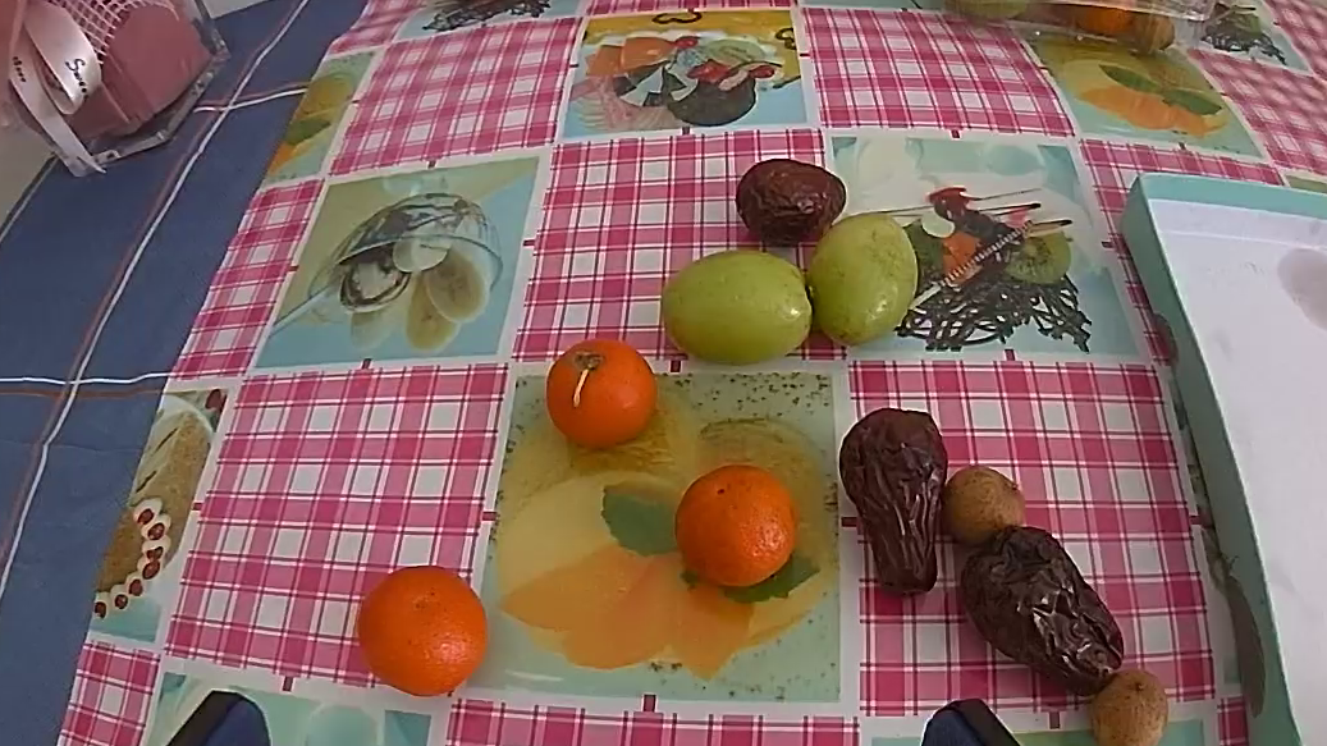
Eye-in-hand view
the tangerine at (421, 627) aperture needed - 38 mm.
